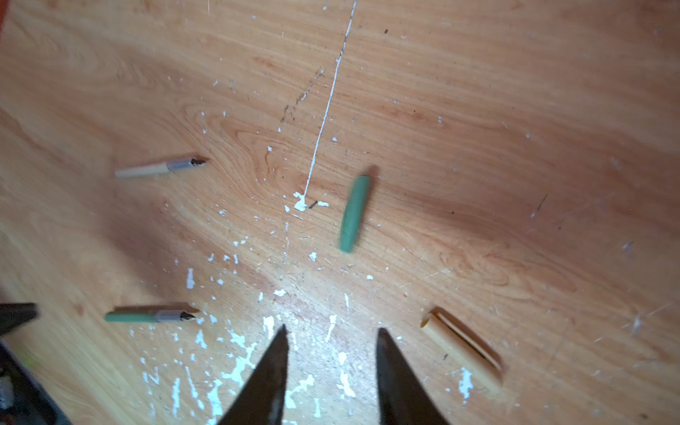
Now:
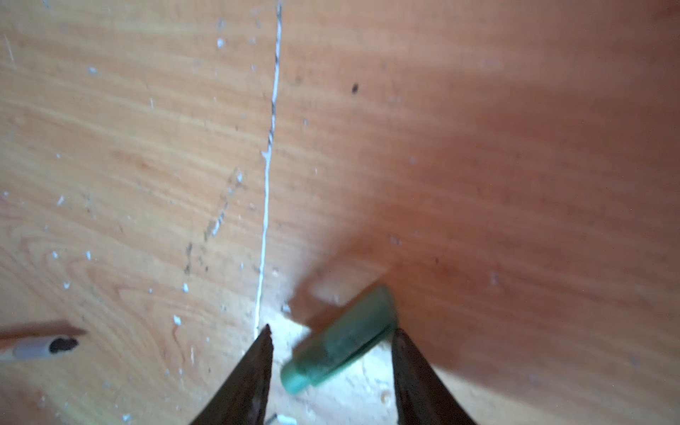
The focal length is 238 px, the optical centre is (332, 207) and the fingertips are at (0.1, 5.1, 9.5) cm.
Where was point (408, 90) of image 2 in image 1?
[410, 33]
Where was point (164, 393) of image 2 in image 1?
[250, 193]
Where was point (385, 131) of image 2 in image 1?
[397, 50]
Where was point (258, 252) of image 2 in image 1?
[324, 109]
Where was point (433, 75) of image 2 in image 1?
[422, 27]
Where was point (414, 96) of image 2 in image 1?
[412, 36]
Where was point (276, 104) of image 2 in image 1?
[347, 37]
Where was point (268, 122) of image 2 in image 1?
[341, 45]
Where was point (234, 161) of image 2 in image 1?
[320, 63]
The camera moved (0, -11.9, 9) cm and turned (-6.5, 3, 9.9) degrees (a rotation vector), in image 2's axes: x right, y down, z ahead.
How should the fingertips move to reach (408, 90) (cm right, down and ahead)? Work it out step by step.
Match in image 1: (410, 33)
Lens distortion: small, but non-square pixels can throw off triangulation
Depth by eye ≈ 8.6 cm
Right of the camera ≈ 2.7 cm
Down from the camera ≈ -3.9 cm
Offset = (right, down, depth) - fingertips = (2.7, -3.9, 8.6) - (0.1, 5.1, 9.5) = (2.6, -9.0, -0.9) cm
If I closed now, would that point be between the fingertips? no
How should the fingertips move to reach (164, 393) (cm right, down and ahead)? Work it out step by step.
Match in image 1: (250, 193)
Lens distortion: small
Without the rotation = (250, 193) rotated by (6.5, -3, -9.9) degrees = (231, 181)
Disparity in y = 181 - 393 = -212 px
Pixels from centre = 181 - 207 = -26 px
Depth = (focal length · move down - pixels from centre · move ahead) / disparity = (238 · (-11.9) - (-26) · 9) / (-212) = (-2832.2 - (-234)) / (-212) = -2598.2 / (-212) = 12.3 cm
Right of the camera ≈ -8.7 cm
Down from the camera ≈ 9.0 cm
Offset = (right, down, depth) - fingertips = (-8.7, 9.0, 12.3) - (0.1, 5.1, 9.5) = (-8.8, 3.9, 2.8) cm
If I closed now, would that point be between the fingertips? no
